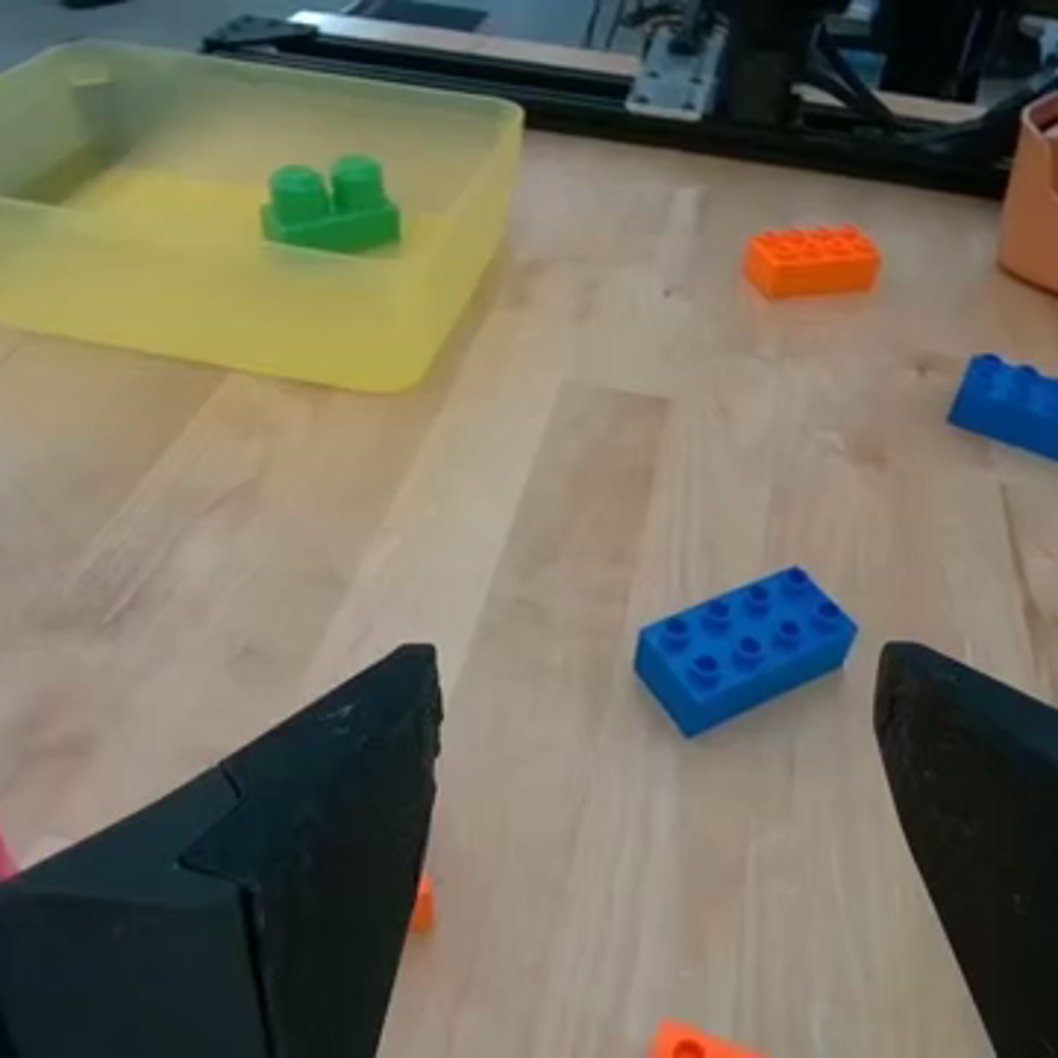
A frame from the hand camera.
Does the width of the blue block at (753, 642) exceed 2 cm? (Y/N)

Y.

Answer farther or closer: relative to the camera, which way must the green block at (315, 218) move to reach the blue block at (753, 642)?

Closer.

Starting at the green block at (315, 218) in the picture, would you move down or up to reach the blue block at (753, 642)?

Down.

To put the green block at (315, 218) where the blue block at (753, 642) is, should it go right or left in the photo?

Right.

